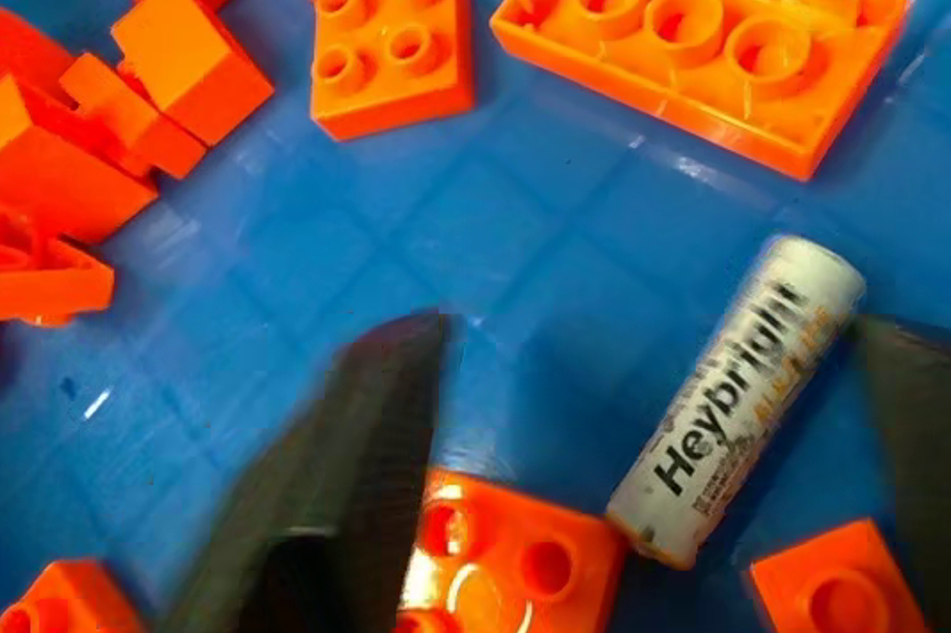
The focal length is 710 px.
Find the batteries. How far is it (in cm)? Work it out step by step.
Position in the image: (743, 394)
Endpoints: (641, 553), (827, 249)
Size in the image = sqrt((827 - 641)**2 + (553 - 249)**2) = 356 px
Actual size ~ 5.0 cm
Depth = focal length * actual size / size in the image = 710 * 5.0 / 356 = 10.0 cm
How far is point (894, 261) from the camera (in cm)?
10.4
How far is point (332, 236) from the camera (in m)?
0.136
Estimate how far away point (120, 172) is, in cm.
14.6
